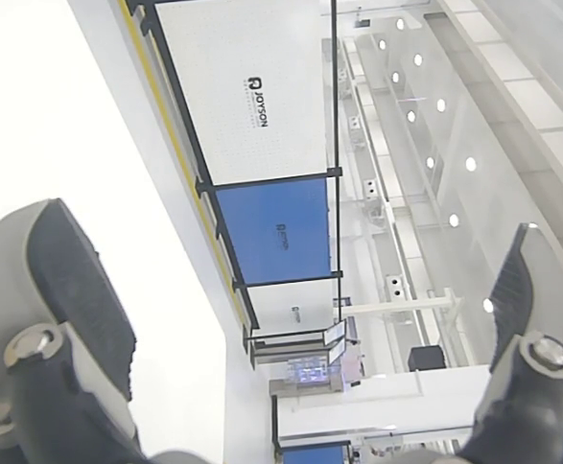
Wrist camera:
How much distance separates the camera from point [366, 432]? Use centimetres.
348.5 centimetres
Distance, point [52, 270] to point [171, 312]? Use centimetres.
59.0 centimetres
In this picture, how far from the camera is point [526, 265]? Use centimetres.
10.3 centimetres
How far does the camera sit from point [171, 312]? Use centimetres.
66.2 centimetres
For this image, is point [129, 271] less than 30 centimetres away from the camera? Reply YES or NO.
NO
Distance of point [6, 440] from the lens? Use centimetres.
8.2 centimetres
